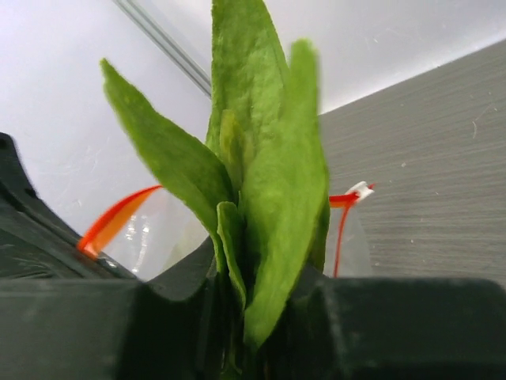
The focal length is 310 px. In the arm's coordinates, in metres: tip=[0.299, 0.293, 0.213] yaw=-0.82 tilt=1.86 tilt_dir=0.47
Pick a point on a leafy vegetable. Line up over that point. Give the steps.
Leafy vegetable: pixel (285, 190)
Where the gripper would land: below the image
Gap right in the image ≈ 0.041 m
Gap up in the image ≈ -0.050 m (measured parallel to the ground, though from here the point appears above the landing spot)
Image right, in the arm's axes = (cos(yaw), sin(yaw)) = (cos(-0.82), sin(-0.82)) = (0.682, -0.731)
Image up, in the arm's axes = (-sin(yaw), cos(yaw)) = (0.731, 0.682)
Move = gap right × image right + gap up × image up = 0.041 × (0.682, -0.731) + (-0.050) × (0.731, 0.682) = (-0.009, -0.064) m
Target = tip + move = (0.299, 0.293) + (-0.009, -0.064) = (0.290, 0.229) m
Length of the move = √((-0.009)² + (-0.064)²) = 0.065 m
Lined up to begin with (within 0.02 m)? 0.065 ≥ 0.02, so no
